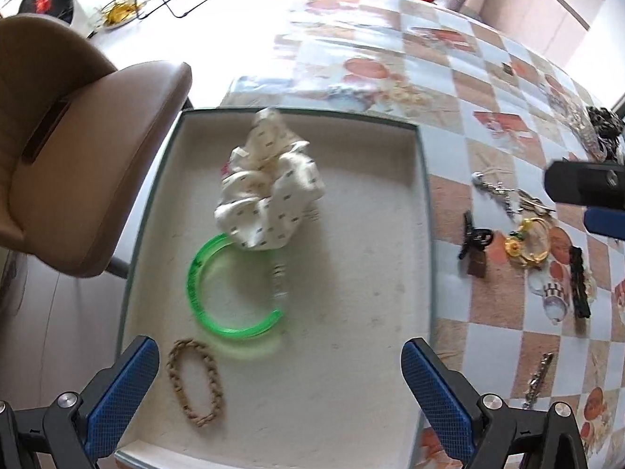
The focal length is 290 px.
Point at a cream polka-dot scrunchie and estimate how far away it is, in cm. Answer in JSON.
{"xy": [271, 197], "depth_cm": 18.3}
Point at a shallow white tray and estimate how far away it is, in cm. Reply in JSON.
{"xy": [369, 409], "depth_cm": 18.2}
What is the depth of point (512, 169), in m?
0.230
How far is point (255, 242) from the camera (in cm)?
19.2
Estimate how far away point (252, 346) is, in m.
0.200
